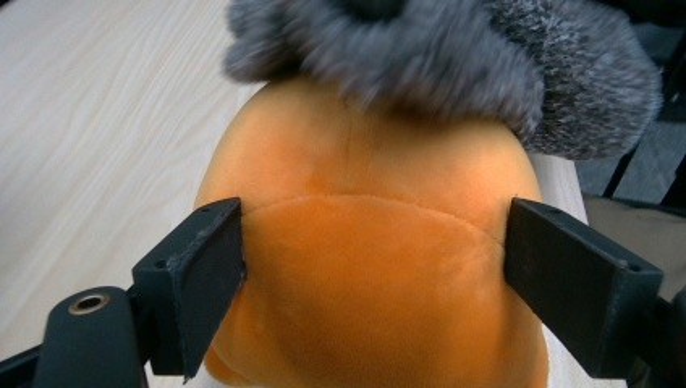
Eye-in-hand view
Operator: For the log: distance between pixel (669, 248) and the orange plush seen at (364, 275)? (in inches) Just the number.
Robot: 12.5
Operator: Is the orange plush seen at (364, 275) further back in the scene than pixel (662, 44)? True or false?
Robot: false
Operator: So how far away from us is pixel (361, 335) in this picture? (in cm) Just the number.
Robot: 8.8
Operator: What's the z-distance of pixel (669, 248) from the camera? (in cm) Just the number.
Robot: 27.6
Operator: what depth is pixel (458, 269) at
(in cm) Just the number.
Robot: 8.7
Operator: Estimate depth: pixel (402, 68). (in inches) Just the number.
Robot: 3.6
